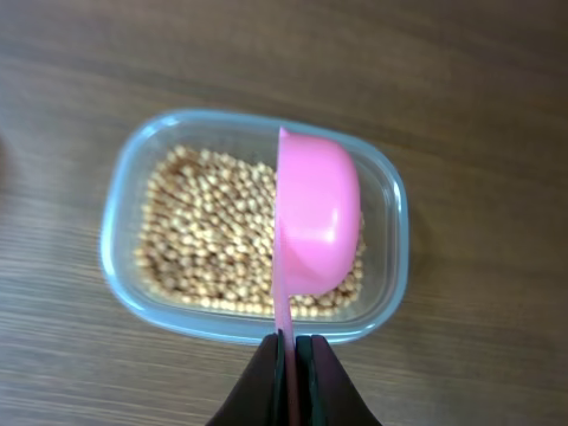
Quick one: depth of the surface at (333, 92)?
0.319 m.
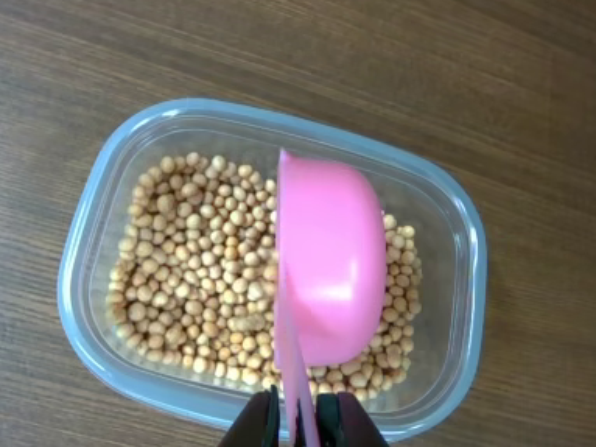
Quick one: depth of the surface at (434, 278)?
0.228 m.
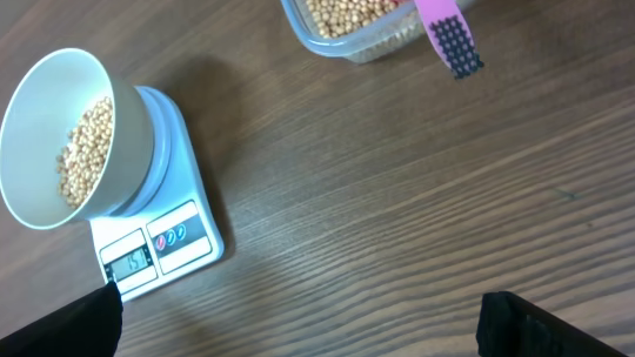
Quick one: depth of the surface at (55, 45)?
0.526 m.
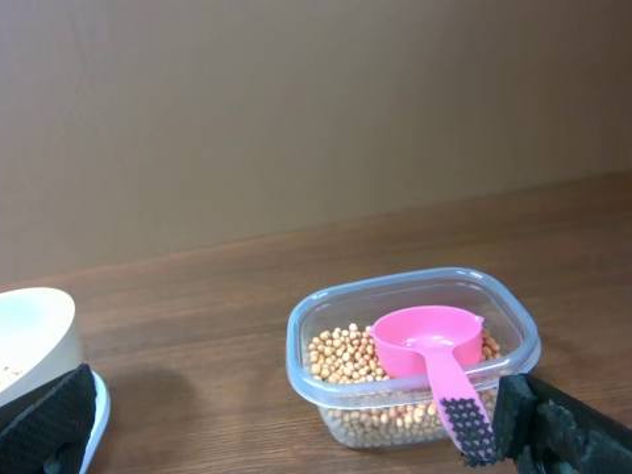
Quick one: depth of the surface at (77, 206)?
0.601 m.
